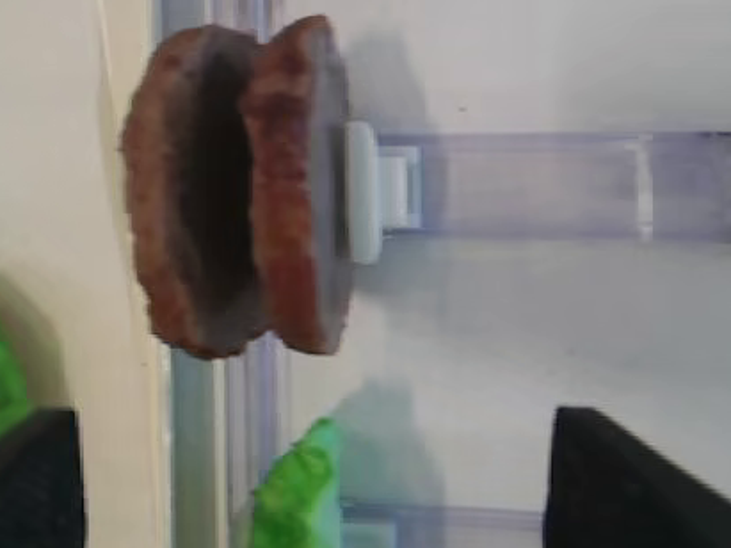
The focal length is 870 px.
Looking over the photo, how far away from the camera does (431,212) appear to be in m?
0.29

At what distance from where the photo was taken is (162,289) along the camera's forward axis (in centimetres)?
21.0

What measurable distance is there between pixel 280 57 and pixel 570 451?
126mm

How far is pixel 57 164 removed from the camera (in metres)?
0.30

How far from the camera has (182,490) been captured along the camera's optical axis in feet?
1.00

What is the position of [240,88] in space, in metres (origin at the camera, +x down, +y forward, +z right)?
(-0.049, 0.227, -0.033)

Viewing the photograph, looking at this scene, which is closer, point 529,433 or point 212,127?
point 212,127

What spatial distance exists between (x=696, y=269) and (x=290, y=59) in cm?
15.2

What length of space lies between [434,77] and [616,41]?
5.6 centimetres

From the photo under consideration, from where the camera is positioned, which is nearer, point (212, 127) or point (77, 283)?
point (212, 127)

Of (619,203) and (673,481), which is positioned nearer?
(673,481)

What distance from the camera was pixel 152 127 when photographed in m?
0.20

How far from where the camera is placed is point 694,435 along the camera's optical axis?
0.937 feet

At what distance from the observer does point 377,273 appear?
29.1cm

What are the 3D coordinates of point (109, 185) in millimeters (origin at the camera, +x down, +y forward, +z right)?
(-30, 295, -88)

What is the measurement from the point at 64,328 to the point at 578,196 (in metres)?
0.18

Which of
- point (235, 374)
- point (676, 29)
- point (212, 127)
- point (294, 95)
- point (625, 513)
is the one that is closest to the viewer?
point (625, 513)

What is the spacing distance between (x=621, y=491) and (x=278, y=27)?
223 mm

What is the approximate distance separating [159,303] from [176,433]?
10.4 centimetres

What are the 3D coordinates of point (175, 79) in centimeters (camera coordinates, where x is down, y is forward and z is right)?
(-4.7, 20.9, -4.6)

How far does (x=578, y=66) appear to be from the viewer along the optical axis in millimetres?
277

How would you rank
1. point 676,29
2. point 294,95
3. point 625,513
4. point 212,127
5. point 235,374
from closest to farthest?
point 625,513 → point 294,95 → point 212,127 → point 676,29 → point 235,374

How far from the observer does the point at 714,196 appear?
0.28m
